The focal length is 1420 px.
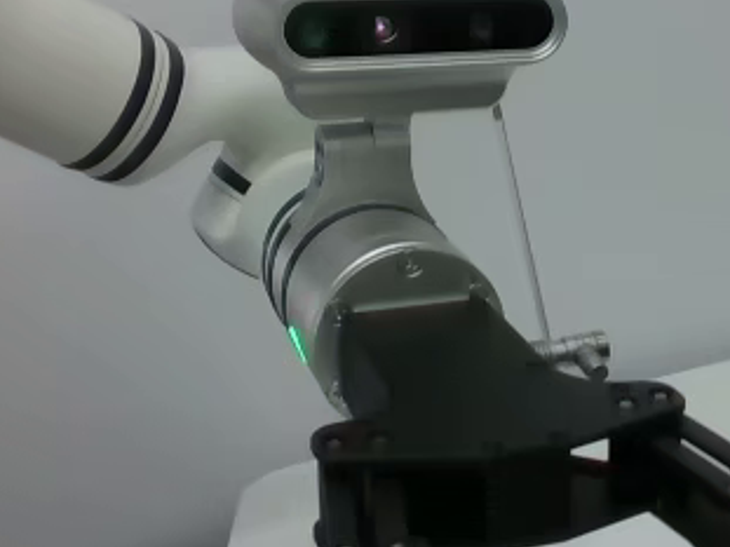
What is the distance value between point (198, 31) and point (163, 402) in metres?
0.210

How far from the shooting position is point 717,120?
78.2 centimetres

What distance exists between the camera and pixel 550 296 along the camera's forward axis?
804mm

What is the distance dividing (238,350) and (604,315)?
209 mm

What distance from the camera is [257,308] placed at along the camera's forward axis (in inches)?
31.93

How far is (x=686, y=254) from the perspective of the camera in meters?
0.799

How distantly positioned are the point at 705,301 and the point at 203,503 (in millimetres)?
311

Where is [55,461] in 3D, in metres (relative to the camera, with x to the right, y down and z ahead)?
(-0.172, 0.105, 0.832)

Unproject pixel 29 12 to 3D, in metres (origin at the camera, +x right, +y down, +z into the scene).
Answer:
(-0.106, -0.083, 0.468)

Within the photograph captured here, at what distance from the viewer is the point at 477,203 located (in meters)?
0.793

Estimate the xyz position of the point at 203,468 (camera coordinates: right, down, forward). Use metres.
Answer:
(-0.091, 0.111, 0.832)

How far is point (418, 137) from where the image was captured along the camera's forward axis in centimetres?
78.4

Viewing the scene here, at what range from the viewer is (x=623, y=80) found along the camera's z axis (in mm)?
777

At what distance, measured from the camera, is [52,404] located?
0.825 m

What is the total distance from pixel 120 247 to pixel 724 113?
34.4cm

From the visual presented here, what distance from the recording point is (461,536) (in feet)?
1.095
